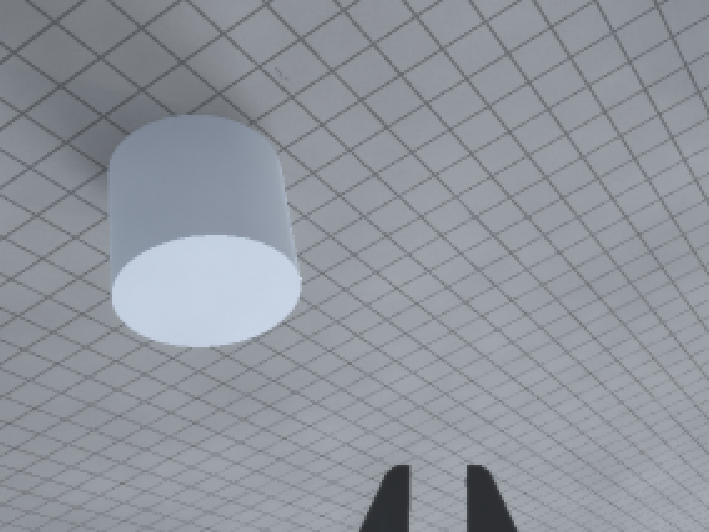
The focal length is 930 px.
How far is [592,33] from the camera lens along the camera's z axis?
18.6 centimetres

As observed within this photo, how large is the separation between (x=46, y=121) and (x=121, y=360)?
82 mm

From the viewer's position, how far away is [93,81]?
17.8 centimetres

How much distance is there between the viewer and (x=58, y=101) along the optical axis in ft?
0.592

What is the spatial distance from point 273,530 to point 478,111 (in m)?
0.210

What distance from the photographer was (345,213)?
21.7cm

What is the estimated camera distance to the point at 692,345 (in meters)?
0.295

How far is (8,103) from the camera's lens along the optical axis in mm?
179

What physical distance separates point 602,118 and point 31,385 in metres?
0.159

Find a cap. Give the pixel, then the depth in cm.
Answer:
[200, 233], 16.8 cm

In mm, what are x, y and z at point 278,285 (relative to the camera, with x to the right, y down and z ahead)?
(-14, 4, 183)

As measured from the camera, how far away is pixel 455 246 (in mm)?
233

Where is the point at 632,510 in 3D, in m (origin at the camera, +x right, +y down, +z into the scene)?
(0.126, 0.111, 0.407)

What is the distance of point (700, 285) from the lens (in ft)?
0.875
